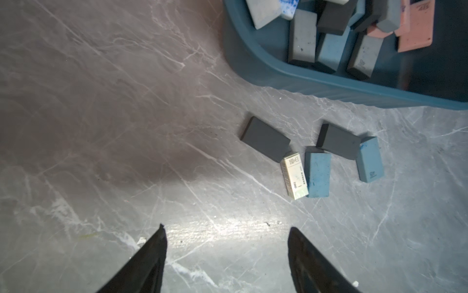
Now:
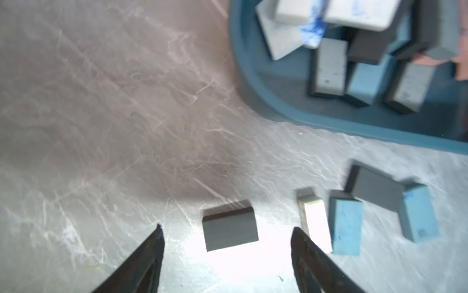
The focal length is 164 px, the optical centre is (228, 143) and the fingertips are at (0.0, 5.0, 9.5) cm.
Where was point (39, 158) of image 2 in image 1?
[14, 131]
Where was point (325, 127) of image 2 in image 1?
[307, 83]
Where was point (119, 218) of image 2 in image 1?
[113, 186]
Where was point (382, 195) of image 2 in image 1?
[345, 147]
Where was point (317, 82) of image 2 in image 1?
[294, 50]
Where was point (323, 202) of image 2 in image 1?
[300, 156]
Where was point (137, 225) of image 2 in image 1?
[134, 191]
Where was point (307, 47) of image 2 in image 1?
[284, 17]
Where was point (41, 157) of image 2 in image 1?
[16, 130]
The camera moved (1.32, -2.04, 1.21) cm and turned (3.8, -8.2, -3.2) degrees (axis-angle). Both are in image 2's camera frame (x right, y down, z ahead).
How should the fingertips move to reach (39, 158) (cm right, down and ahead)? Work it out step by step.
In image 1: (14, 131)
Lens distortion: small
With the camera's turn undone = (14, 131) rotated by (-3.8, 8.2, 3.2) degrees = (69, 133)
Disparity in x = 69 - 39 = 30 px
Pixels from centre = 69 - 228 = -159 px
Depth = (focal length * move right - pixels from centre * move ahead) / disparity = (164 * 1.32 - (-159) * 1.21) / 30 = (216.48 - (-192.39)) / 30 = 408.87 / 30 = 13.6 cm
Right of the camera = (x - centre x) * depth / focal length = (39 - 228) * 13.6 / 164 = -15.7 cm
Down from the camera = (y - centre y) * depth / focal length = (158 - 143) * 13.6 / 164 = 1.2 cm
Offset = (right, down, depth) - fingertips = (-15.7, 1.2, 13.6) - (0.0, 5.0, 9.5) = (-15.7, -3.8, 4.1) cm
Between the fingers? no
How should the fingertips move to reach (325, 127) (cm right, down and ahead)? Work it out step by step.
In image 1: (307, 83)
Lens distortion: small, but non-square pixels can throw off triangulation
Depth ~ 8.2 cm
Right of the camera = (x - centre x) * depth / focal length = (325 - 228) * 8.2 / 164 = 4.8 cm
Down from the camera = (y - centre y) * depth / focal length = (127 - 143) * 8.2 / 164 = -0.8 cm
Offset = (right, down, depth) - fingertips = (4.8, -0.8, 8.2) - (0.0, 5.0, 9.5) = (4.8, -5.8, -1.3) cm
Between the fingers? no
